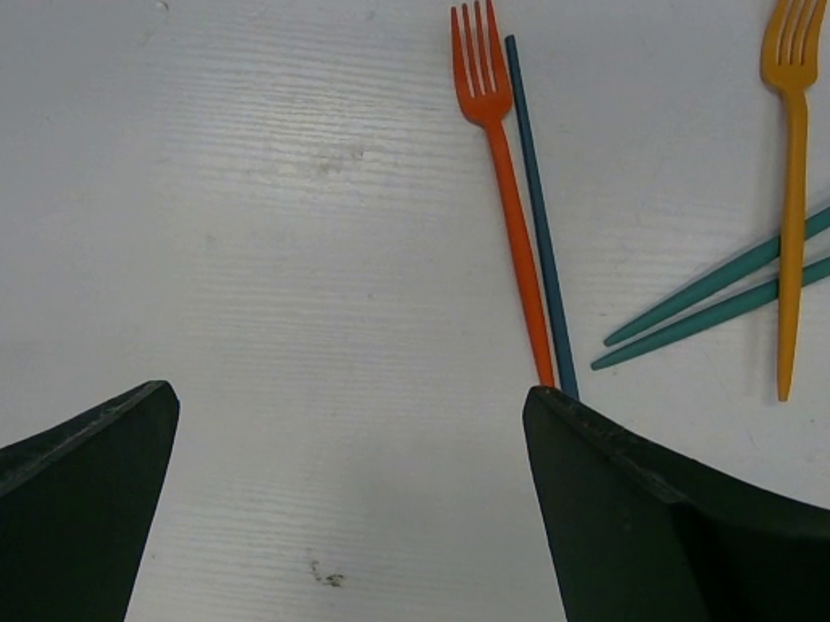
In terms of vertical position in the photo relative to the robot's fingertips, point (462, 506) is further down.
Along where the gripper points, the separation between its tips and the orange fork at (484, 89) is 16.7 cm.
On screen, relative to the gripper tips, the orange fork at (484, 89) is higher.
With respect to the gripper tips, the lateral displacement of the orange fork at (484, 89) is 5.2 cm to the right.
